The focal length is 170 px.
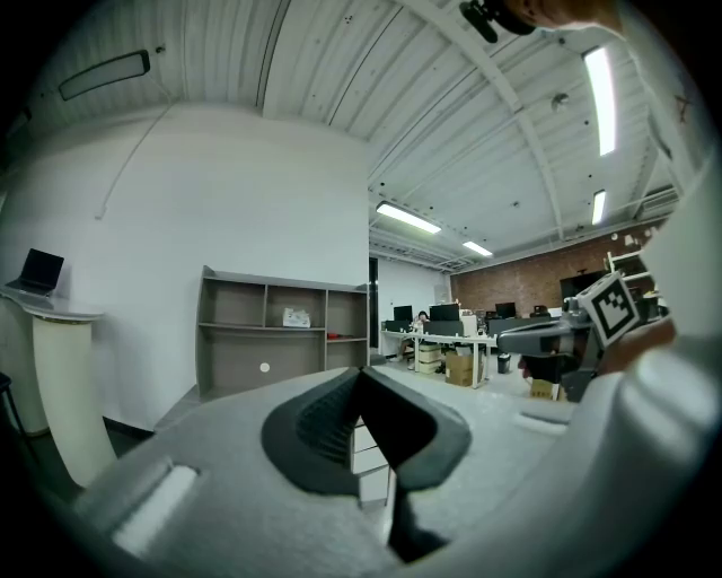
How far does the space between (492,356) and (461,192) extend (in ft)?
12.86

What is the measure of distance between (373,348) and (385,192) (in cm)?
346.6

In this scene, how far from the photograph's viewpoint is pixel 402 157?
1.69 meters

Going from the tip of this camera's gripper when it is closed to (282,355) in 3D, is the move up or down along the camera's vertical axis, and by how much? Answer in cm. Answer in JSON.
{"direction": "down", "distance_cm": 31.7}

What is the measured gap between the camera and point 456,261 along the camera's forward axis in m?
4.74

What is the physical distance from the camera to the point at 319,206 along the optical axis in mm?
1092

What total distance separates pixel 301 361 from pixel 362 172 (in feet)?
5.11

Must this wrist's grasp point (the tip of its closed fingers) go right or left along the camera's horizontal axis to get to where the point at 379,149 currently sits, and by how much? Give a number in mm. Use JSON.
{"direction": "right", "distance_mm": 190}

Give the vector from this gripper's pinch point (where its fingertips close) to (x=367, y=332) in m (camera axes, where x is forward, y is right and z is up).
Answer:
(0.873, 0.022, -0.211)

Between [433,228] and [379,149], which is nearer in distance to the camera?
[379,149]

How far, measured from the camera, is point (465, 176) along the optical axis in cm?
185.7

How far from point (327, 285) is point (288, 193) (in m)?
0.67

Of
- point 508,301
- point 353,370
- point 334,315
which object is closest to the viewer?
point 353,370

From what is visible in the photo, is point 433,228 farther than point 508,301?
No

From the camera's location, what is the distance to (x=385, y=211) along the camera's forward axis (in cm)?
209.1

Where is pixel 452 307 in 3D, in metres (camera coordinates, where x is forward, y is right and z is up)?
(2.656, 1.528, -0.336)

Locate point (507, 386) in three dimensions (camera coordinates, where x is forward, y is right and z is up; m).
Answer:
(1.900, 2.201, -1.506)

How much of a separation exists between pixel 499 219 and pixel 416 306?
3035 mm

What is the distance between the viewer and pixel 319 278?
1023 mm

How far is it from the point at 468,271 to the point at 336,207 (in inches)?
211.43

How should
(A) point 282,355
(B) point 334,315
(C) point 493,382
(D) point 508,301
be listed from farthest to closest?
(D) point 508,301 > (C) point 493,382 > (B) point 334,315 > (A) point 282,355

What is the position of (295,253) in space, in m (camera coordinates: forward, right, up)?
(0.968, -0.400, 0.205)

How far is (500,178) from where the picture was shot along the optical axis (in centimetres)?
174.6

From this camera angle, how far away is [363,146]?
1.42 m

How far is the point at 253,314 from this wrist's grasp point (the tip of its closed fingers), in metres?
0.91

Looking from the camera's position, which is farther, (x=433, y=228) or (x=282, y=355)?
(x=433, y=228)

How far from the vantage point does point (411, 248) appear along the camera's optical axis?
4.34 m
